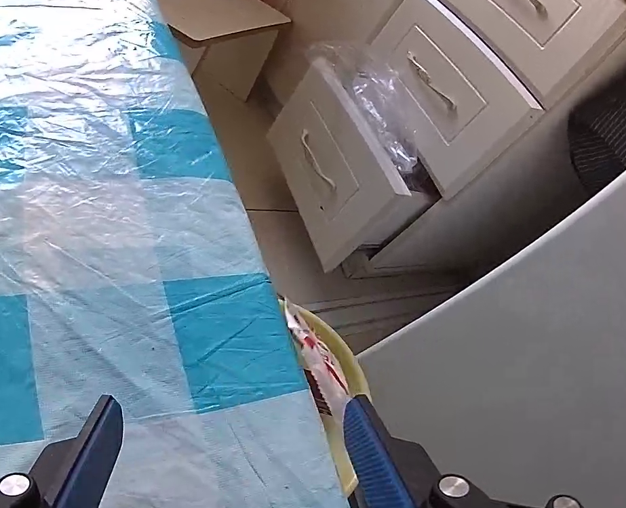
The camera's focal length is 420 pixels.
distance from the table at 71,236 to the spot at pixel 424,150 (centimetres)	59.8
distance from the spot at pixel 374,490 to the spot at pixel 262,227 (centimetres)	74.0
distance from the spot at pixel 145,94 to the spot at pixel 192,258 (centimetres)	11.6
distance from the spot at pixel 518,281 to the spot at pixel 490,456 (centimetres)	20.9
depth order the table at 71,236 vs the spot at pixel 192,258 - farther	spot at pixel 192,258
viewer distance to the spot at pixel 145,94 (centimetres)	22.0
